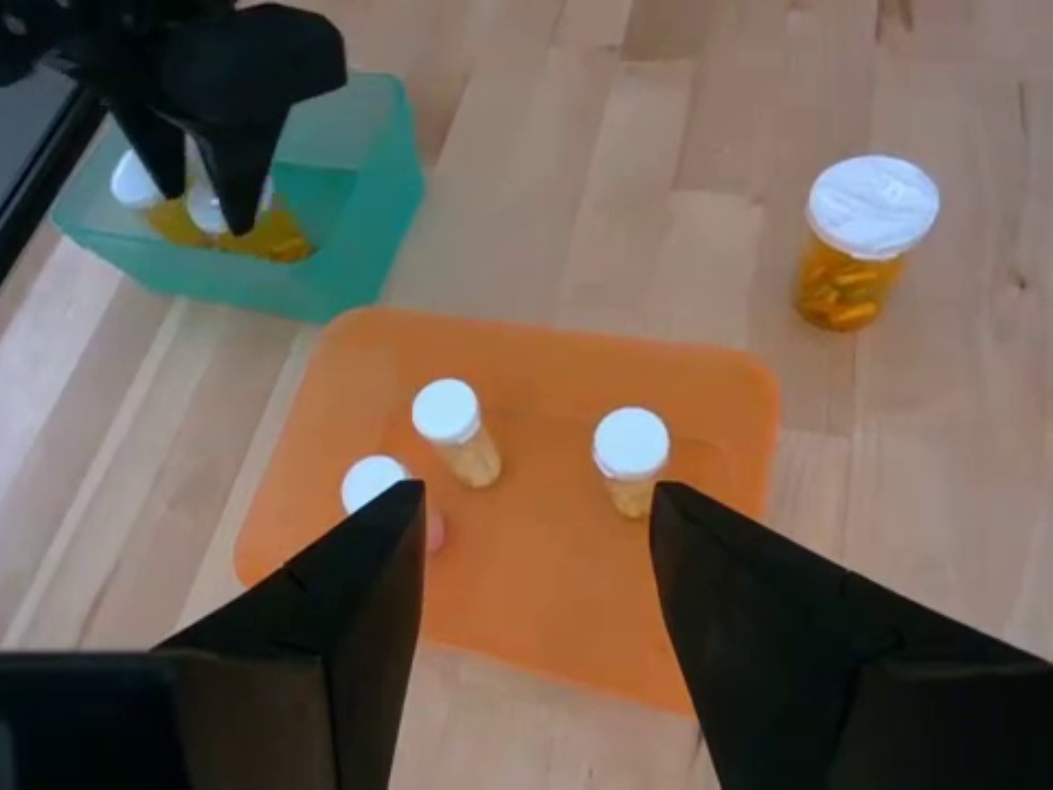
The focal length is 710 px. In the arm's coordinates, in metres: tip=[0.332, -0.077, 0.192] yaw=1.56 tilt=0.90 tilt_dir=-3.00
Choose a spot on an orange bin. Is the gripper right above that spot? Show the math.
Orange bin: at (529, 385)
Going straight down, the gripper lands at: (597, 709)
Gap right in the picture ≈ -0.016 m
Gap up in the picture ≈ 0.133 m
Picture right, in the arm's axes = (cos(yaw), sin(yaw)) = (cos(1.56), sin(1.56)) = (0.011, 1.000)
Picture up, in the arm's axes = (-sin(yaw), cos(yaw)) = (-1.000, 0.011)
Move = gap right × picture right + gap up × picture up = -0.016 × (0.011, 1.000) + 0.133 × (-1.000, 0.011) = (-0.133, -0.015) m
Target = tip + move = (0.332, -0.077) + (-0.133, -0.015) = (0.199, -0.092) m
Length of the move = √((-0.133)² + (-0.015)²) = 0.134 m
Lined up (within 0.02 m)? 0.134 ≥ 0.02, so no
